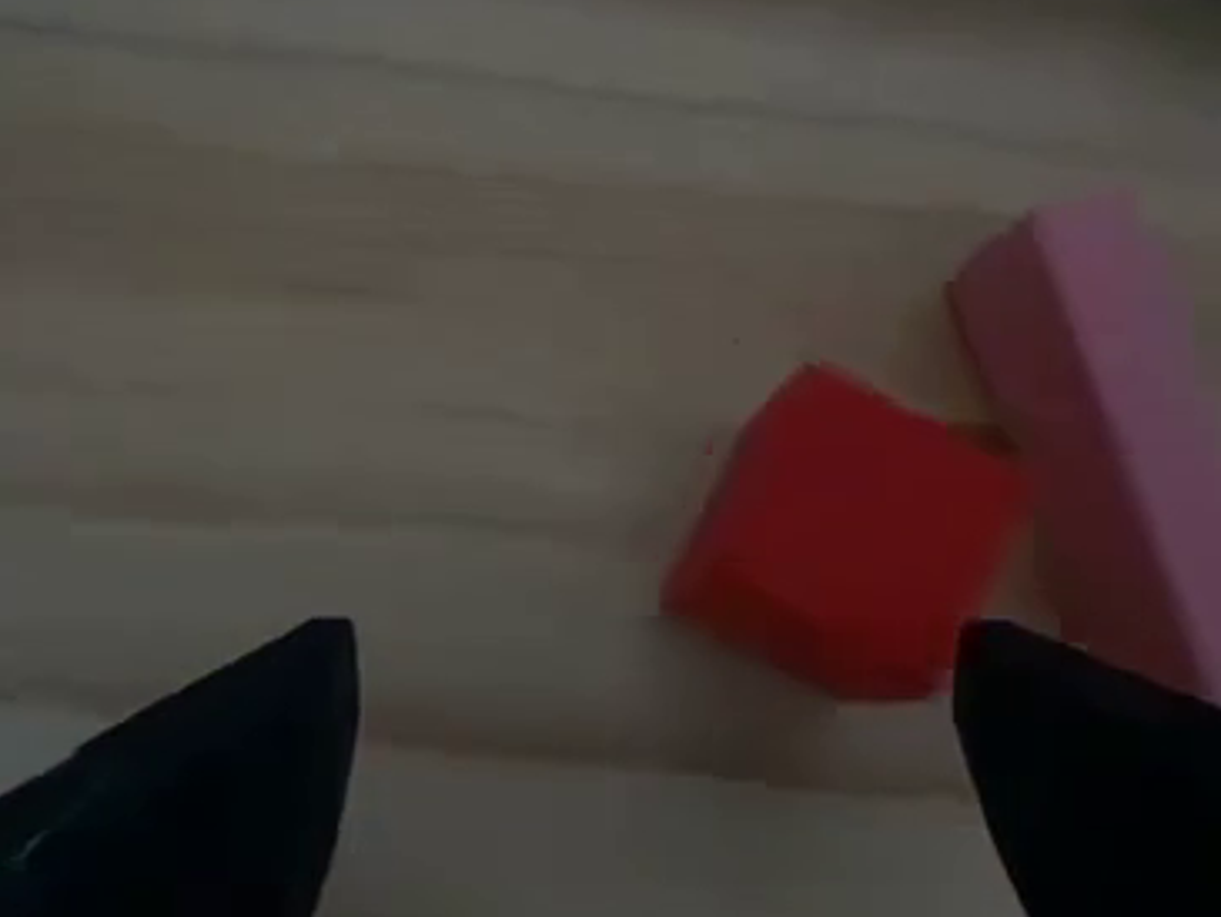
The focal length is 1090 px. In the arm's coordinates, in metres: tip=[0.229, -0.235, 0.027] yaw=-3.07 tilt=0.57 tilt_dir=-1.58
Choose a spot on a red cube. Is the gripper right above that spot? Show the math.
Red cube: pixel (851, 530)
Spot straight below the gripper: (623, 672)
Offset right in the picture: about 0.024 m
Offset up in the picture: about 0.016 m
Picture right, in the arm's axes = (cos(yaw), sin(yaw)) = (cos(-3.07), sin(-3.07)) = (-0.997, -0.072)
Picture up, in the arm's axes = (-sin(yaw), cos(yaw)) = (0.072, -0.997)
Move = offset right * picture right + offset up * picture up = 0.024 * (-0.997, -0.072) + 0.016 * (0.072, -0.997) = (-0.023, -0.018) m
Target = tip + move = (0.229, -0.235) + (-0.023, -0.018) = (0.206, -0.253) m
Distance to move = sqrt((-0.023)^2 + (-0.018)^2) = 0.029 m
Lined up (within 0.02 m)? 0.029 >= 0.02, so no
